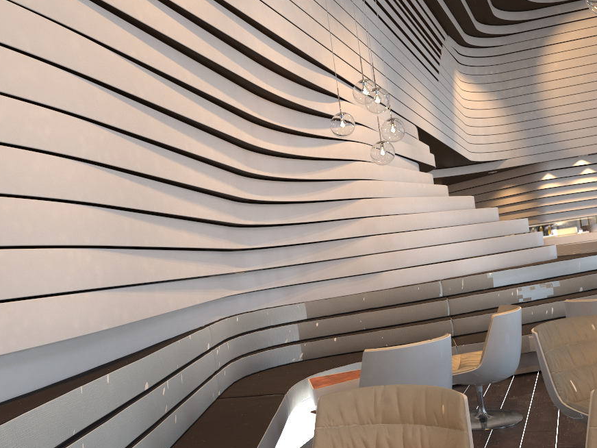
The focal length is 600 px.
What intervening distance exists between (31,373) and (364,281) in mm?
3945

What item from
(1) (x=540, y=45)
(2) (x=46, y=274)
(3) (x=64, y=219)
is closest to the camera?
(2) (x=46, y=274)

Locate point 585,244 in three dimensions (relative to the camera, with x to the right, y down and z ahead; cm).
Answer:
(606, 44, 1285)

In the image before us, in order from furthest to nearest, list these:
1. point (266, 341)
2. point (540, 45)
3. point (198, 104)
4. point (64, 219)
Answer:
point (540, 45) → point (266, 341) → point (198, 104) → point (64, 219)

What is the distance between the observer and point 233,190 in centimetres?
437

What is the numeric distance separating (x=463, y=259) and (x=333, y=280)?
1.72 metres

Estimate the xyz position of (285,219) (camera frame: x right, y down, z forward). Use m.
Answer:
(-0.11, -0.04, 5.27)

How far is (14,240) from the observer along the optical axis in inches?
81.9

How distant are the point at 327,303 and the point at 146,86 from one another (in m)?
3.10

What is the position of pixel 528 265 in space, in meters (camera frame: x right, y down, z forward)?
(2.46, 0.45, 6.47)

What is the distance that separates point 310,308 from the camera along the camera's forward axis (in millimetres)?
5595

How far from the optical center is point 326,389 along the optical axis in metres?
4.21

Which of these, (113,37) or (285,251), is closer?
(113,37)

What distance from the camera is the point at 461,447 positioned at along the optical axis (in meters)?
1.84

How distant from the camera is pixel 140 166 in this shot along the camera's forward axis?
9.89ft

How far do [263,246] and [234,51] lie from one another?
5.55 ft

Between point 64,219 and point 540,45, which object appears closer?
point 64,219

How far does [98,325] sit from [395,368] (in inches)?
58.9

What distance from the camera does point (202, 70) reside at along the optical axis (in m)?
3.70

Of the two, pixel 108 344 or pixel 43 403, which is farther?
pixel 108 344

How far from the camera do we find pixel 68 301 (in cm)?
230

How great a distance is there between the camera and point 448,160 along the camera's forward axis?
12.0 m

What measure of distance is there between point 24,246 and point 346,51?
429 centimetres
